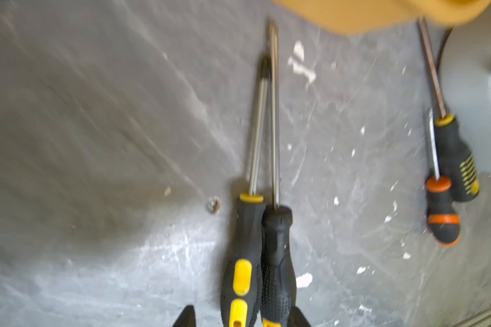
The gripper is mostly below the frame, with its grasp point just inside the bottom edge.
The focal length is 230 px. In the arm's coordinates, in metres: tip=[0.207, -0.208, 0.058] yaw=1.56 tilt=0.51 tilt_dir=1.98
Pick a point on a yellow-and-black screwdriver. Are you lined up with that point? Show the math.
Yellow-and-black screwdriver: at (239, 266)
Where the gripper would land: (198, 254)
Error right in the picture ≈ 0.020 m
Error up in the picture ≈ -0.004 m
Picture right, in the arm's axes = (cos(yaw), sin(yaw)) = (cos(1.56), sin(1.56)) = (0.011, 1.000)
Picture up, in the arm's axes = (-sin(yaw), cos(yaw)) = (-1.000, 0.011)
Move = error right × picture right + error up × picture up = 0.020 × (0.011, 1.000) + (-0.004) × (-1.000, 0.011) = (0.004, 0.020) m
Target = tip + move = (0.207, -0.208) + (0.004, 0.020) = (0.211, -0.188) m
Distance to move = √(0.004² + 0.020²) = 0.02040 m
Lined up (within 0.02 m)? 0.02040 ≥ 0.02, so no
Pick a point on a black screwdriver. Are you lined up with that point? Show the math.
Black screwdriver: at (277, 266)
Where the gripper would land: (198, 254)
Error right in the picture ≈ 0.046 m
Error up in the picture ≈ -0.010 m
Picture right, in the arm's axes = (cos(yaw), sin(yaw)) = (cos(1.56), sin(1.56)) = (0.011, 1.000)
Picture up, in the arm's axes = (-sin(yaw), cos(yaw)) = (-1.000, 0.011)
Move = error right × picture right + error up × picture up = 0.046 × (0.011, 1.000) + (-0.010) × (-1.000, 0.011) = (0.011, 0.046) m
Target = tip + move = (0.207, -0.208) + (0.011, 0.046) = (0.218, -0.162) m
Distance to move = √(0.011² + 0.046²) = 0.047 m
Lined up (within 0.02 m)? 0.047 ≥ 0.02, so no
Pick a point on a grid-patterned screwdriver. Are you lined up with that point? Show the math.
Grid-patterned screwdriver: at (456, 160)
Where the gripper would land: (198, 254)
Error right in the picture ≈ 0.256 m
Error up in the picture ≈ 0.038 m
Picture right, in the arm's axes = (cos(yaw), sin(yaw)) = (cos(1.56), sin(1.56)) = (0.011, 1.000)
Picture up, in the arm's axes = (-sin(yaw), cos(yaw)) = (-1.000, 0.011)
Move = error right × picture right + error up × picture up = 0.256 × (0.011, 1.000) + 0.038 × (-1.000, 0.011) = (-0.035, 0.256) m
Target = tip + move = (0.207, -0.208) + (-0.035, 0.256) = (0.172, 0.048) m
Distance to move = √((-0.035)² + 0.256²) = 0.258 m
Lined up (within 0.02 m)? 0.258 ≥ 0.02, so no
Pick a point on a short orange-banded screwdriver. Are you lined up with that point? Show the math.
Short orange-banded screwdriver: at (442, 213)
Where the gripper would land: (198, 254)
Error right in the picture ≈ 0.265 m
Error up in the picture ≈ -0.017 m (measured in the arm's xy plane; from this camera angle, the point appears above the landing spot)
Picture right, in the arm's axes = (cos(yaw), sin(yaw)) = (cos(1.56), sin(1.56)) = (0.011, 1.000)
Picture up, in the arm's axes = (-sin(yaw), cos(yaw)) = (-1.000, 0.011)
Move = error right × picture right + error up × picture up = 0.265 × (0.011, 1.000) + (-0.017) × (-1.000, 0.011) = (0.020, 0.265) m
Target = tip + move = (0.207, -0.208) + (0.020, 0.265) = (0.227, 0.057) m
Distance to move = √(0.020² + 0.265²) = 0.266 m
Lined up (within 0.02 m)? 0.266 ≥ 0.02, so no
